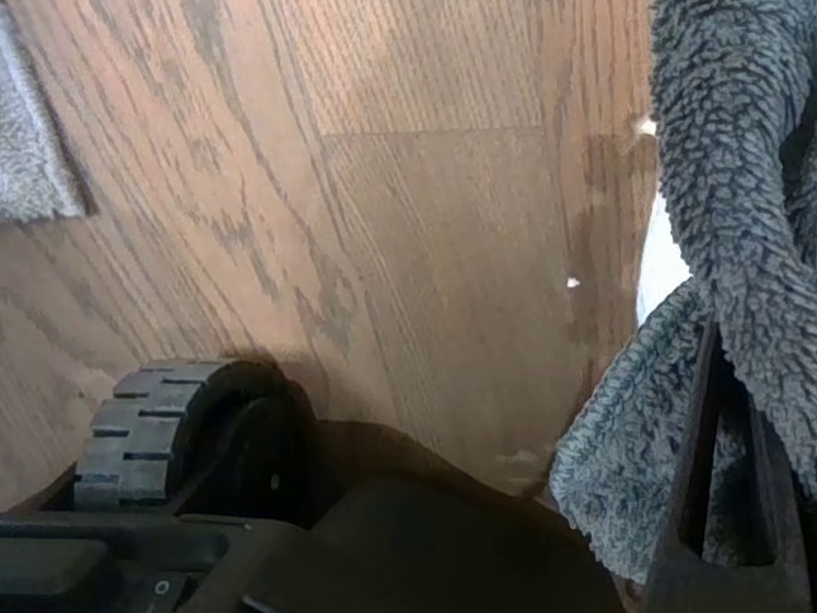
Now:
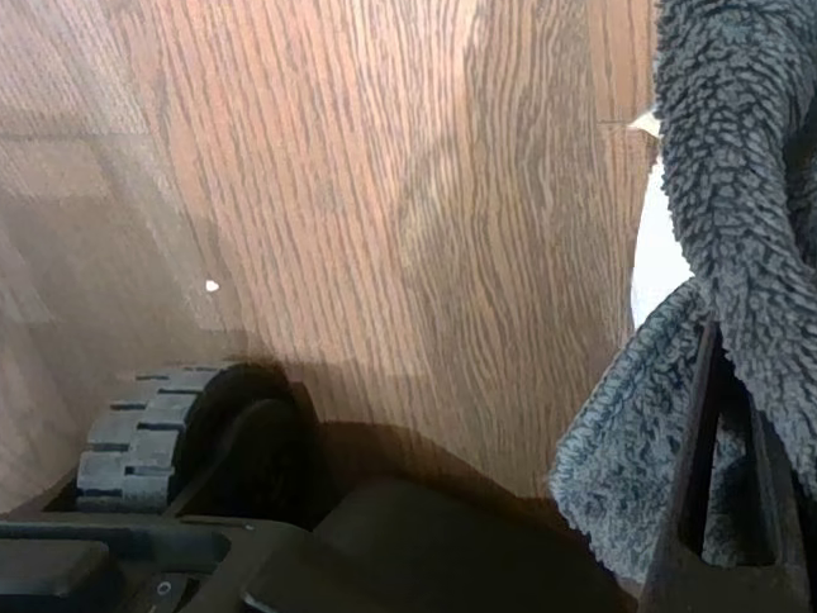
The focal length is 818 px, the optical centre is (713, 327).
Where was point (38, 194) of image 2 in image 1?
[414, 192]
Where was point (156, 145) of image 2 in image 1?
[547, 137]
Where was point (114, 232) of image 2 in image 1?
[484, 228]
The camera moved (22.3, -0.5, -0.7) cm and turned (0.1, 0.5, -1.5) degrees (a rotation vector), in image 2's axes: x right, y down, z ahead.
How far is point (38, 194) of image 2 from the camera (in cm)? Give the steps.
In image 1: (414, 192)
Lens distortion: small
Corrected for the turn = (414, 192) rotated by (-0.1, -0.5, 1.5) degrees = (410, 185)
Parallax in x = 410 − 38 = 372 px
Pixels from centre = 410 − 713 = -303 px
Depth = (focal length × move right − pixels from centre × move ahead) ÷ parallax = (818 × 22.3 − (-303) × (-0.7)) ÷ 372 = (18241.4 − 212.1) ÷ 372 = 18029.3 ÷ 372 = 48.5 cm
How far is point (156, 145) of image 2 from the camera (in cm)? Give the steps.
In image 1: (547, 137)
Lens distortion: small
Corrected for the turn = (547, 137) rotated by (-0.1, -0.5, 1.5) degrees = (545, 134)
Parallax in x = 545 − 156 = 389 px
Pixels from centre = 545 − 713 = -168 px
Depth = (focal length × move right − pixels from centre × move ahead) ÷ parallax = (818 × 22.3 − (-168) × (-0.7)) ÷ 389 = (18241.4 − 117.6) ÷ 389 = 18123.8 ÷ 389 = 46.6 cm
